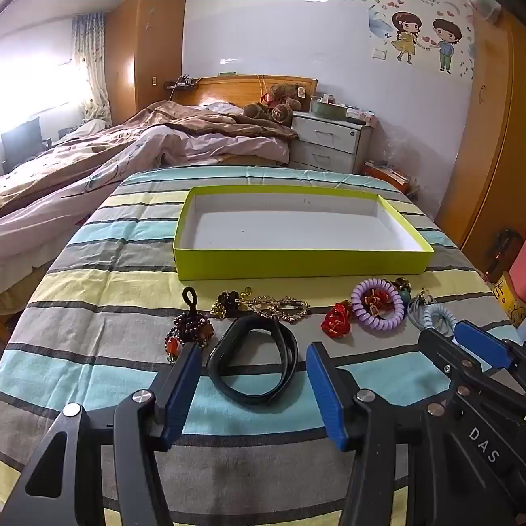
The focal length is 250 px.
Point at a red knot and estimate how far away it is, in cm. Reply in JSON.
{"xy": [336, 320], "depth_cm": 18.8}
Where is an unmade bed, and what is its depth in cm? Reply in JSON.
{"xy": [97, 162], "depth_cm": 70.9}
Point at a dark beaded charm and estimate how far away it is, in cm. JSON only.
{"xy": [190, 324], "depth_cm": 16.5}
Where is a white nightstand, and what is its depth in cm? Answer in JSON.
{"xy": [327, 142], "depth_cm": 114.1}
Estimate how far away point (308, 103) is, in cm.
126.7
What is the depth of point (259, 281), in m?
0.226
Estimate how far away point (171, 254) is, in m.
0.246
